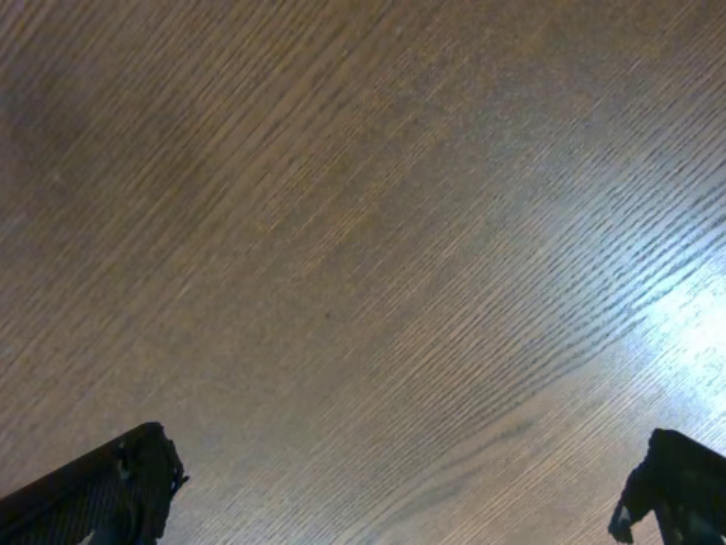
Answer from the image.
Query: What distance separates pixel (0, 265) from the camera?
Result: Approximately 0.224 m.
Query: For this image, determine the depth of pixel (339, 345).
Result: Around 0.231 m.
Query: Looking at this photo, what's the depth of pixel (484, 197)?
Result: 0.212 m from the camera.
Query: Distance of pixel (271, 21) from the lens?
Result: Depth: 0.197 m.
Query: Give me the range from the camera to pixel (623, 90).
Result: I'd estimate 0.199 m.
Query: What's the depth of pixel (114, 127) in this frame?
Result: It's about 0.209 m away.
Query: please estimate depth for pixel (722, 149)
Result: It's 0.204 m away.
